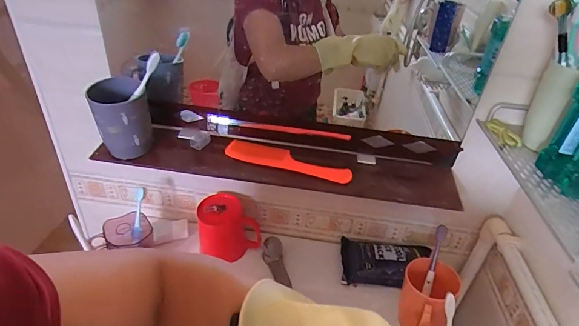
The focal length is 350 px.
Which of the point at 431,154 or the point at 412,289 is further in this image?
the point at 431,154

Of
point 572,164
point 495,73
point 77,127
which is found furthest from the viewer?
point 77,127

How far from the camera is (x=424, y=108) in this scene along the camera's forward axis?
53.85 inches

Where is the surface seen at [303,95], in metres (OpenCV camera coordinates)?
(0.045, -0.222, 1.163)

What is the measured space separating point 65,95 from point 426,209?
69.6 centimetres

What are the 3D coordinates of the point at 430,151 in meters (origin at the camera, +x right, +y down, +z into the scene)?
(0.245, -0.019, 0.614)

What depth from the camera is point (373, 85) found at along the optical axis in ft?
7.941

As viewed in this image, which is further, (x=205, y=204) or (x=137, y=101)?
(x=205, y=204)

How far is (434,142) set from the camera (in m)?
0.608

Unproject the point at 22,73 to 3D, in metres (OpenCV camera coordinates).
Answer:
(-1.252, -0.421, 1.660)

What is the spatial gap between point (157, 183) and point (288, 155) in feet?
0.992

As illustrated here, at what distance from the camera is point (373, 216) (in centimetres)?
71.9

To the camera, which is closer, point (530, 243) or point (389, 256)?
point (530, 243)

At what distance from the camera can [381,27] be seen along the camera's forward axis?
1971mm

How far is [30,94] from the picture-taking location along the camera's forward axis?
5.643 ft

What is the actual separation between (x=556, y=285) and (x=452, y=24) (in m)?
0.685

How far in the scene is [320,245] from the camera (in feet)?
2.424

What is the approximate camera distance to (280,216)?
745mm

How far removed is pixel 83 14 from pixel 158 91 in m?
0.159

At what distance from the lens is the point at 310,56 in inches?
35.28

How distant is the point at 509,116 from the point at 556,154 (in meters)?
0.142

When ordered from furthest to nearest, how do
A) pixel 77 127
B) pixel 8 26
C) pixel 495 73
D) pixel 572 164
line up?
pixel 8 26, pixel 77 127, pixel 495 73, pixel 572 164

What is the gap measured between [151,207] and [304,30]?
0.735 meters
